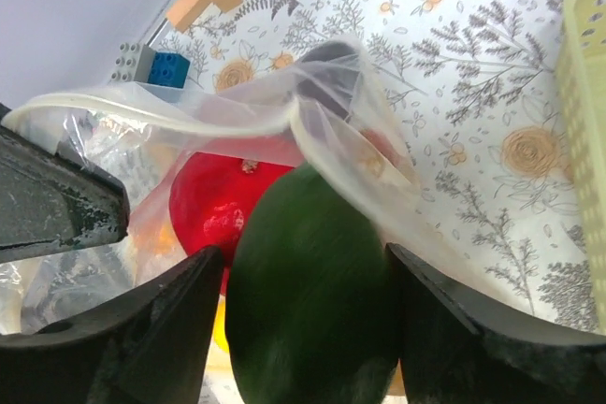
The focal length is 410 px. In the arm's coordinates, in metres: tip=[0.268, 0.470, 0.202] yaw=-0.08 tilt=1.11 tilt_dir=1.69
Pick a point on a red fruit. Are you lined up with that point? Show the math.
Red fruit: pixel (208, 205)
Going straight down, the gripper lands at: (301, 253)
Gap right in the picture ≈ -0.033 m
Gap up in the picture ≈ 0.018 m
Picture right, in the arm's axes = (cos(yaw), sin(yaw)) = (cos(-0.08), sin(-0.08)) = (0.997, -0.080)
Picture up, in the arm's axes = (-sin(yaw), cos(yaw)) = (0.080, 0.997)
Move = gap right × picture right + gap up × picture up = -0.033 × (0.997, -0.080) + 0.018 × (0.080, 0.997) = (-0.031, 0.021) m
Target = tip + move = (0.268, 0.470) + (-0.031, 0.021) = (0.237, 0.491) m
Length of the move = √((-0.031)² + 0.021²) = 0.037 m
Lined up (within 0.02 m)? 0.037 ≥ 0.02, so no
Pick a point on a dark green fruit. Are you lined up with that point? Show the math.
Dark green fruit: pixel (315, 303)
Going straight down, the gripper lands at: (301, 253)
Gap right in the picture ≈ 0.019 m
Gap up in the picture ≈ -0.017 m
Picture right, in the arm's axes = (cos(yaw), sin(yaw)) = (cos(-0.08), sin(-0.08)) = (0.997, -0.080)
Picture up, in the arm's axes = (-sin(yaw), cos(yaw)) = (0.080, 0.997)
Move = gap right × picture right + gap up × picture up = 0.019 × (0.997, -0.080) + (-0.017) × (0.080, 0.997) = (0.018, -0.018) m
Target = tip + move = (0.268, 0.470) + (0.018, -0.018) = (0.286, 0.452) m
Length of the move = √(0.018² + (-0.018)²) = 0.025 m
Lined up (within 0.02 m)? 0.025 ≥ 0.02, so no
